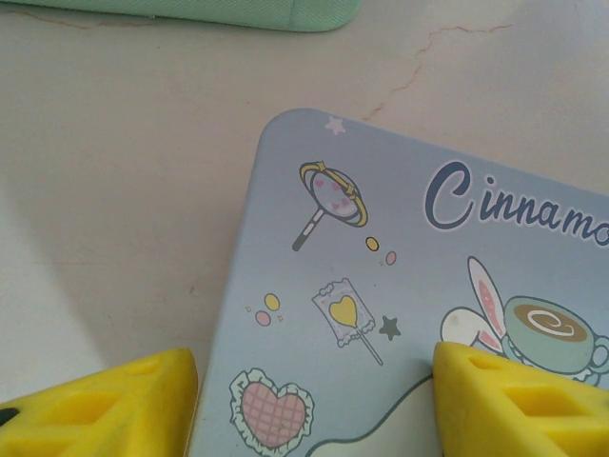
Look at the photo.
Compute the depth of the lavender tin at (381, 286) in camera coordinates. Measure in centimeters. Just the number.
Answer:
10
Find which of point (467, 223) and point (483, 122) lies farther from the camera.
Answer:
point (483, 122)
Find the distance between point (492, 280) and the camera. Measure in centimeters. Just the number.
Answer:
11
